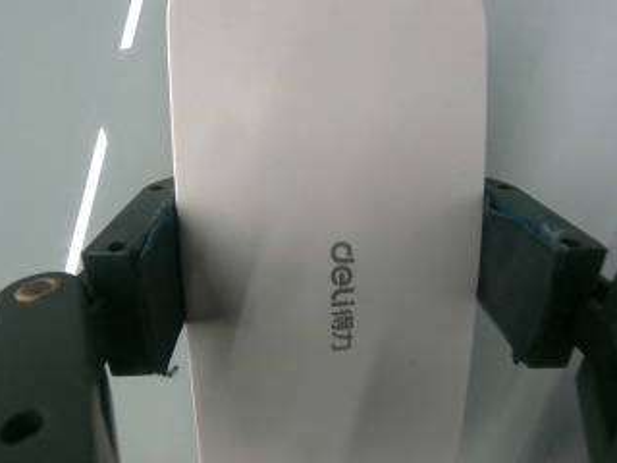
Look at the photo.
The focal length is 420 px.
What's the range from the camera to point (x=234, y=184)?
Estimated at 91 mm.
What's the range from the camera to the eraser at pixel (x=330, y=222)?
Estimated at 93 mm.
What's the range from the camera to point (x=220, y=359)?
Estimated at 97 mm.
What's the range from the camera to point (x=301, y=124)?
Estimated at 90 mm.
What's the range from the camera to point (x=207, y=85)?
Estimated at 88 mm.
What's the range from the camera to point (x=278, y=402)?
Estimated at 99 mm.
